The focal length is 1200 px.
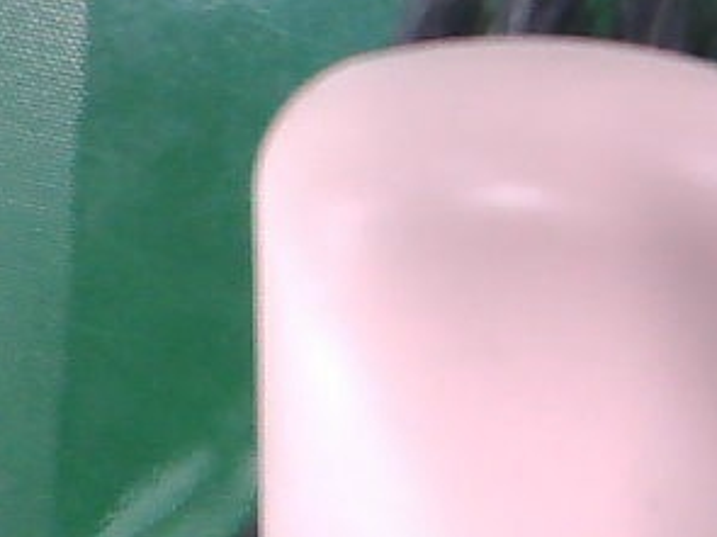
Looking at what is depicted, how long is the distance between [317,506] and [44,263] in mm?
157

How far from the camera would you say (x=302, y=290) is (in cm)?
8.4

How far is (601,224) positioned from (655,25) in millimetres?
119

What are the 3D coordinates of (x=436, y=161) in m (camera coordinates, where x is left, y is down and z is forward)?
(-0.005, -0.007, 0.080)

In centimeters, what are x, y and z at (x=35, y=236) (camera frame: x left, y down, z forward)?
(5.8, -0.6, 23.2)

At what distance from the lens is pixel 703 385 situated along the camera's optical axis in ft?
0.262

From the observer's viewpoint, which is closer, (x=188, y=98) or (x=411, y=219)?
(x=411, y=219)

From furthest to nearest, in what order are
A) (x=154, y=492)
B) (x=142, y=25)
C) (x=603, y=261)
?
(x=154, y=492) > (x=142, y=25) > (x=603, y=261)

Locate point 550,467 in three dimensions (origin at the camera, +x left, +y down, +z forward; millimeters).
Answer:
(-13, 14, 81)

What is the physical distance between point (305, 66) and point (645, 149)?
0.138 meters

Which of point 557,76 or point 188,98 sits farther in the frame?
point 188,98

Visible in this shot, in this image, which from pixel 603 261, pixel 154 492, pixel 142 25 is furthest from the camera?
pixel 154 492

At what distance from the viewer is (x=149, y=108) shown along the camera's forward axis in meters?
0.220

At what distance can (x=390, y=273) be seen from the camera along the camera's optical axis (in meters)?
0.081

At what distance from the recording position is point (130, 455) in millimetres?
243

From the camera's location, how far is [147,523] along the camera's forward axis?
0.248 m

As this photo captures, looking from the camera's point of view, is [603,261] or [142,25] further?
[142,25]

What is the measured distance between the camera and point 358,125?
85 mm

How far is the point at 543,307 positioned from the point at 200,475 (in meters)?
0.172

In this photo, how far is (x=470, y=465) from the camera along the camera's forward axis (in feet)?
0.269

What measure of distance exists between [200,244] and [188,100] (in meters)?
0.026

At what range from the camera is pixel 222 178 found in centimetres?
22.1
